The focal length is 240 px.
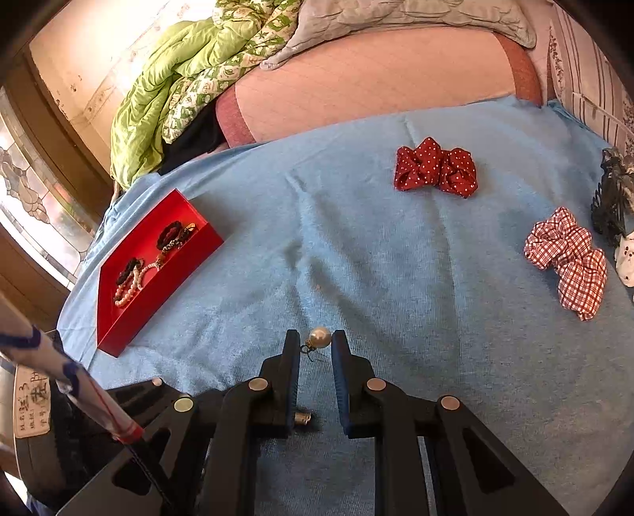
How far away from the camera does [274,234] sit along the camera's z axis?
26.4cm

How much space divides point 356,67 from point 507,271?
46.0 centimetres

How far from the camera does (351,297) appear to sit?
186 millimetres

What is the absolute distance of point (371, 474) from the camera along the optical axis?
0.345 feet

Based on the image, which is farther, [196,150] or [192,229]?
[196,150]

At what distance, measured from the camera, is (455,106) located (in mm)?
334

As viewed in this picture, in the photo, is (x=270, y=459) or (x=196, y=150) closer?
(x=270, y=459)

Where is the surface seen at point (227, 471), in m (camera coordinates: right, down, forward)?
(-0.020, 0.047, 0.041)

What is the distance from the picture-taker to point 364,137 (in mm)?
334

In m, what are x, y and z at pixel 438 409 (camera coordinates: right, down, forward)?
(0.041, 0.044, 0.063)

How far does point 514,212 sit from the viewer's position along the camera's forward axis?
6.60 inches

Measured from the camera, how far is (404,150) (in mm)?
230

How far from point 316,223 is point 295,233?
0.079 ft

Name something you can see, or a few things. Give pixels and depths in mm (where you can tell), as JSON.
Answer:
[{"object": "red tray", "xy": [159, 270]}, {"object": "pearl earring", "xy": [319, 337], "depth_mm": 115}]

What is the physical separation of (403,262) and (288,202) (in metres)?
0.166

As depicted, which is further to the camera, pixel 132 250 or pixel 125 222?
pixel 125 222

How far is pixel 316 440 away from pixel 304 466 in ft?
0.069

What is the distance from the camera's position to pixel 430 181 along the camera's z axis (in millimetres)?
199
